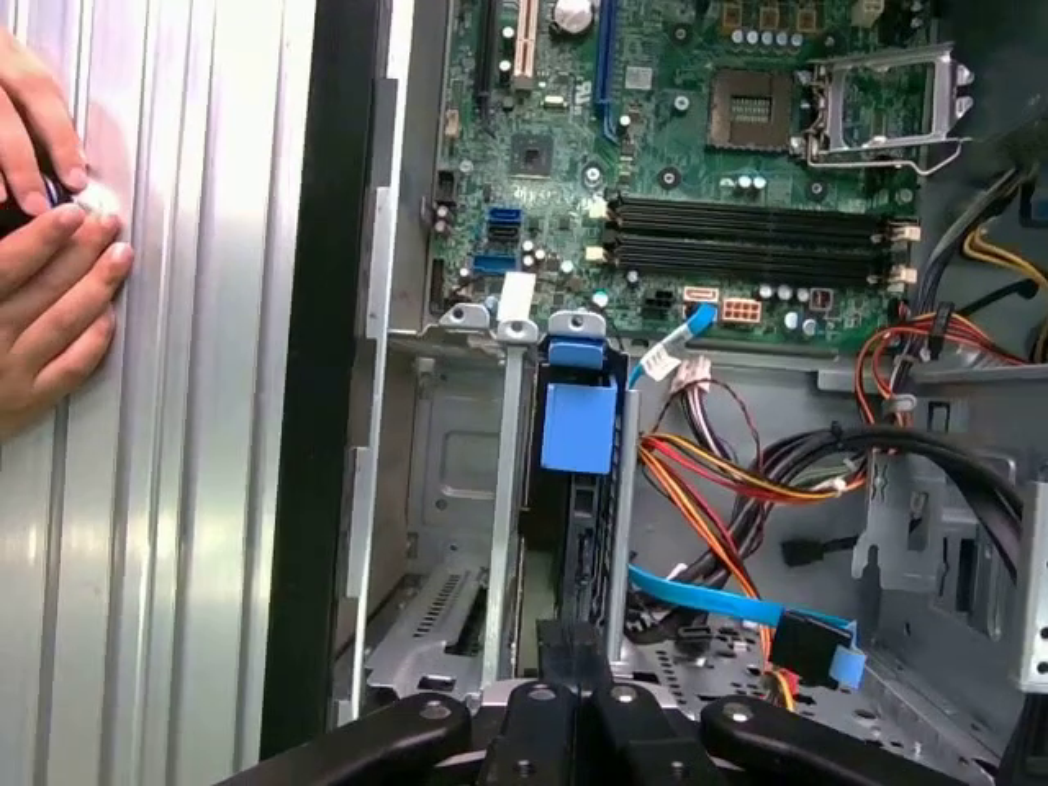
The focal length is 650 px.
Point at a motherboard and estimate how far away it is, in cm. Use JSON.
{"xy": [664, 156], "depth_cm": 33.3}
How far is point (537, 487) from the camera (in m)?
0.20
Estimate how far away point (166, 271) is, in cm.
36.8
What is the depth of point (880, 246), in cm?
31.9
